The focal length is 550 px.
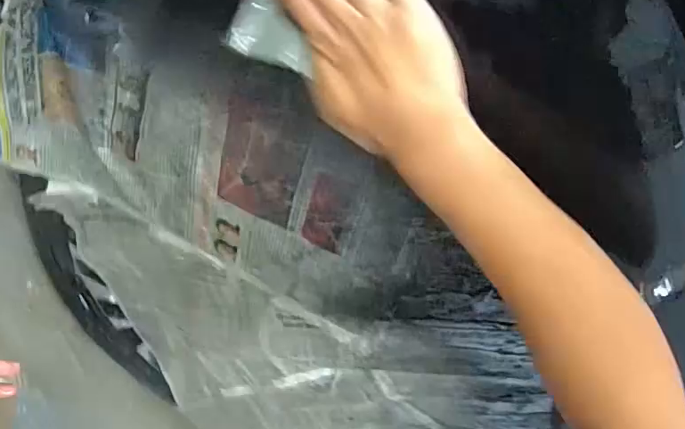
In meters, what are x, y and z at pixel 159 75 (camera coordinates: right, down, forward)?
(-0.166, -0.132, 0.483)

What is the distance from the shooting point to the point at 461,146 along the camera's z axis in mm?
321

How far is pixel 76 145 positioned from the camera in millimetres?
574

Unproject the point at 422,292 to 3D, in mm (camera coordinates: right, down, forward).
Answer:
(74, 67, 488)

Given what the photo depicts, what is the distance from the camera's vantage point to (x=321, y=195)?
497 millimetres

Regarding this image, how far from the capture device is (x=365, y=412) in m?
0.618

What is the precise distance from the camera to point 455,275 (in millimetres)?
471

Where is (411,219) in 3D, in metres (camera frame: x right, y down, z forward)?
(0.061, 0.004, 0.480)

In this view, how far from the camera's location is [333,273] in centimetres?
52.0

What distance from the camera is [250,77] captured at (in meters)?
0.456

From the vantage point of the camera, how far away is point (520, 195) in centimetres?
30.8

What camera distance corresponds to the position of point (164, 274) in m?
0.646

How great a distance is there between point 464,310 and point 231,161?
0.255 meters
